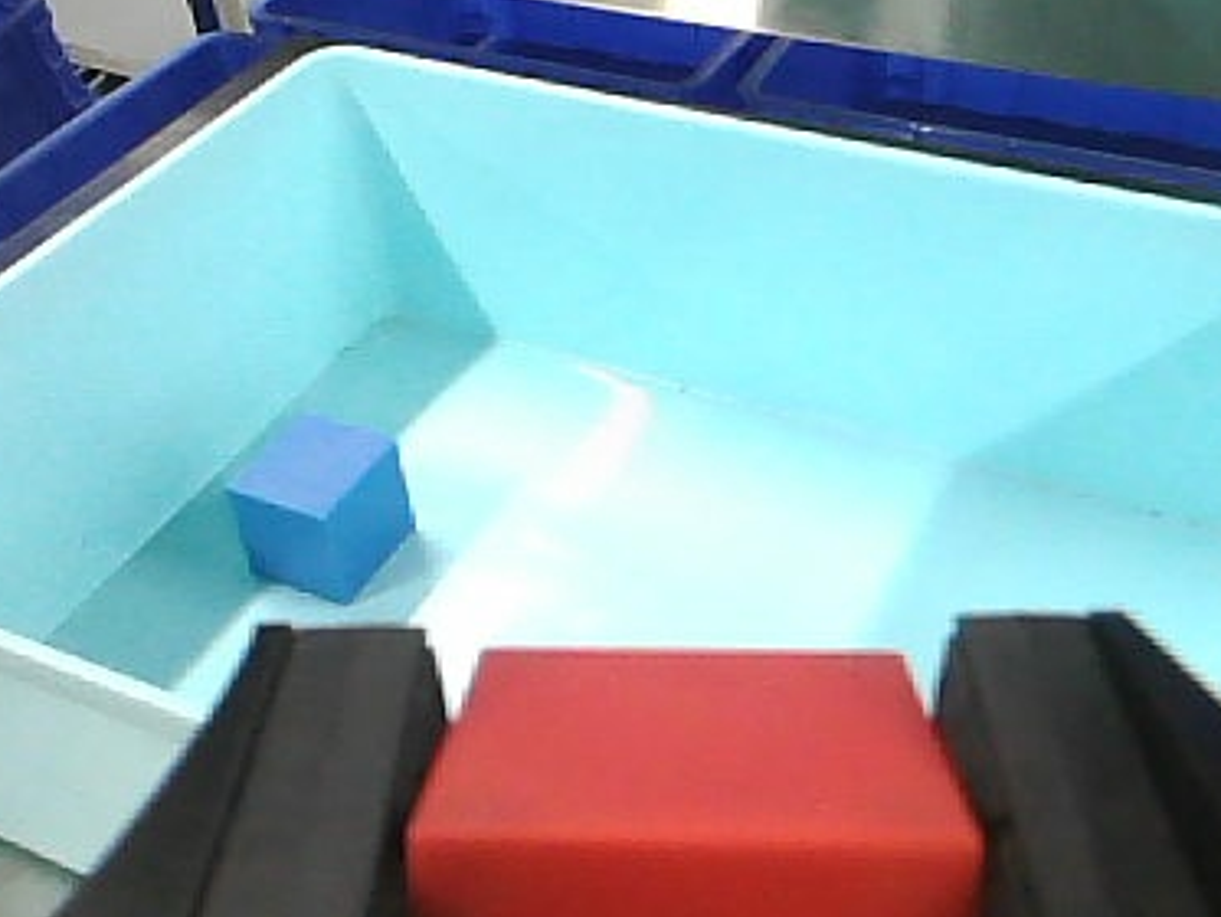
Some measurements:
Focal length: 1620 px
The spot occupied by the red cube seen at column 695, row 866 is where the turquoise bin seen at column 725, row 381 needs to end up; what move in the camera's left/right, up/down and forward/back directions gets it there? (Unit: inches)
0.5 inches to the left, 0.1 inches down, 16.5 inches back.
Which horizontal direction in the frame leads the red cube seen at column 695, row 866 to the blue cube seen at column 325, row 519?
Left.
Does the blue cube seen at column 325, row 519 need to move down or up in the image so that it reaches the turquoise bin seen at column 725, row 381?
Up.
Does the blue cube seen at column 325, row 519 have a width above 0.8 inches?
Yes.
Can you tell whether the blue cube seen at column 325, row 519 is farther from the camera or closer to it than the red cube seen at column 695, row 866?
Farther.
